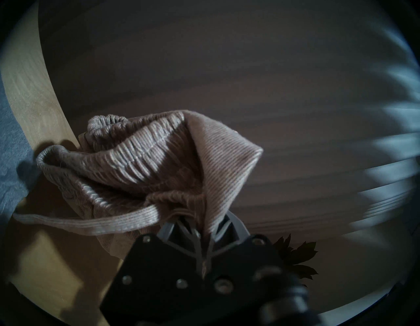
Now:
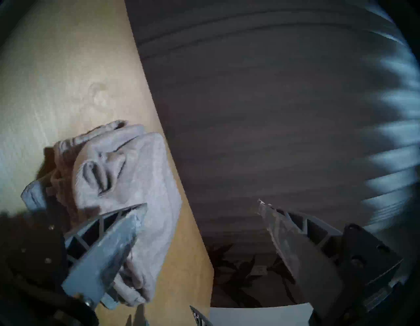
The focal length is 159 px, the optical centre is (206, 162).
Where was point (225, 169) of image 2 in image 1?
hidden
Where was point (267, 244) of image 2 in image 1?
hidden
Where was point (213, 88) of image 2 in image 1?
[184, 33]
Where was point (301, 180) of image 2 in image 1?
[300, 167]
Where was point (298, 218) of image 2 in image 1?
on the gripper
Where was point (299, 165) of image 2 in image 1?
[299, 146]
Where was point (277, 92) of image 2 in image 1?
[275, 43]
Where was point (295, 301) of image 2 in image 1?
hidden
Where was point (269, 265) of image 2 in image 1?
hidden
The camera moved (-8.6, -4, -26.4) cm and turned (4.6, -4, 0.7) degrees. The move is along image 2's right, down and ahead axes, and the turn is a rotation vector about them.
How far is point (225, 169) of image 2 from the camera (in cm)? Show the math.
In image 1: hidden, so can't triangulate
Estimated depth ~ 109.1 cm
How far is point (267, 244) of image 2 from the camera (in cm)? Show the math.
In image 1: hidden, so can't triangulate
Estimated depth ~ 143.3 cm
